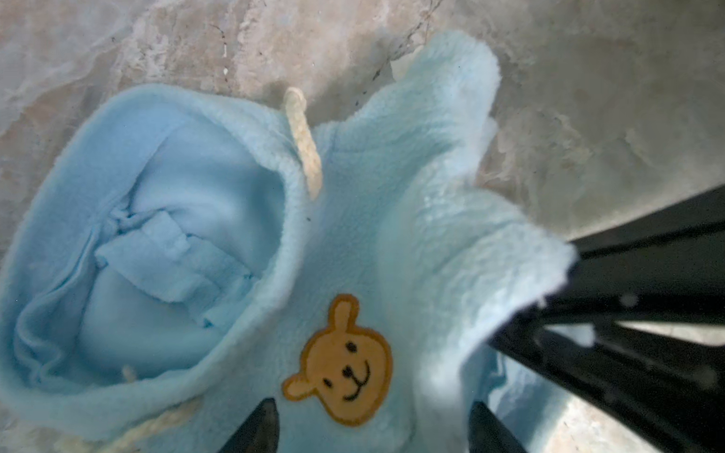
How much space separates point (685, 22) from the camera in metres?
0.17

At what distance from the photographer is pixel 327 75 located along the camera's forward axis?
5.55 inches

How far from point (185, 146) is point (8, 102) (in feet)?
0.25

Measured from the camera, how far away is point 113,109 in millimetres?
105

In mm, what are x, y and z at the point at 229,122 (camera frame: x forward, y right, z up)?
(99, -41, 30)

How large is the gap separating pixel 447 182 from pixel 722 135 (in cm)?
19.4

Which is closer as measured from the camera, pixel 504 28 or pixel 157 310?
pixel 157 310

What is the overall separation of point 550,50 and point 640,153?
66 mm

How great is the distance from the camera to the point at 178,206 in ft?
0.40

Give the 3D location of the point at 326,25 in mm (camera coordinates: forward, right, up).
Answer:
(143, -16, 84)

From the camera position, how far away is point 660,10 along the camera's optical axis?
164 mm

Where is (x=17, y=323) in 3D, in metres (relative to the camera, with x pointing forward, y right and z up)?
(0.101, -0.108, -0.028)

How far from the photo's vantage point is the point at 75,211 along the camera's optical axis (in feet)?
0.36

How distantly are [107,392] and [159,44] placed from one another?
0.12 m

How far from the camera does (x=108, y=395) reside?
0.299ft

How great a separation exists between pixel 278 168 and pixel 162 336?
0.07m

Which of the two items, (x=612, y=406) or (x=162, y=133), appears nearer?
(x=612, y=406)

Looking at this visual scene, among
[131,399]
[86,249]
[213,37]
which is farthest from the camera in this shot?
[213,37]

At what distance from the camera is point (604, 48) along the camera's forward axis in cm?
15.8

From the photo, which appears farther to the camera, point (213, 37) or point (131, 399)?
point (213, 37)

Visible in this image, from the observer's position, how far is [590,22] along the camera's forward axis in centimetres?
15.8

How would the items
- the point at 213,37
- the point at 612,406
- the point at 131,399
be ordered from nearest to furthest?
the point at 612,406 → the point at 131,399 → the point at 213,37

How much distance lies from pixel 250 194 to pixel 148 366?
6.5cm
